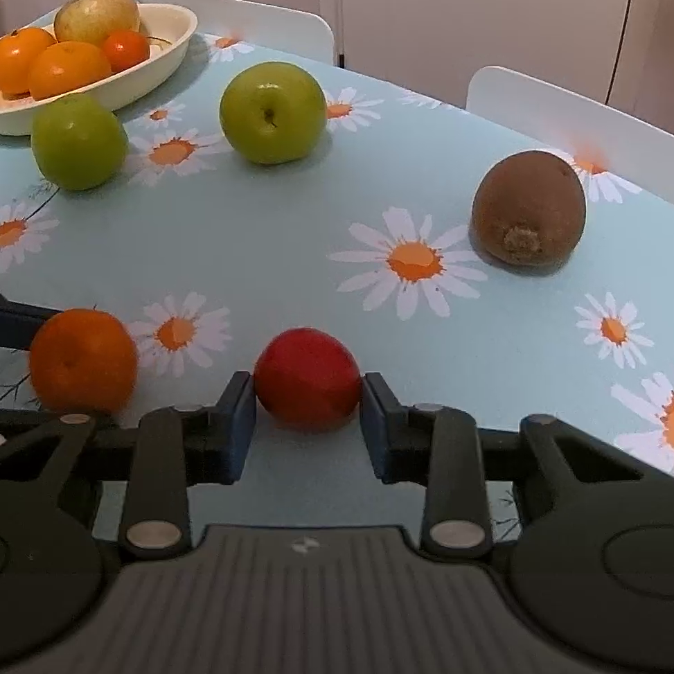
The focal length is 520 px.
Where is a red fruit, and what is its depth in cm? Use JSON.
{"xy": [307, 388], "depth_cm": 13.2}
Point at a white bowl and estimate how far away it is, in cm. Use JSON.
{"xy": [150, 72], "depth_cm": 30.5}
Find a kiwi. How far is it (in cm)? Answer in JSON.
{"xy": [528, 219], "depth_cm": 18.8}
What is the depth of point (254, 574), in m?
0.05
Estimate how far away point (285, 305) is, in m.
0.20
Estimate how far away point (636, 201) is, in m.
0.23
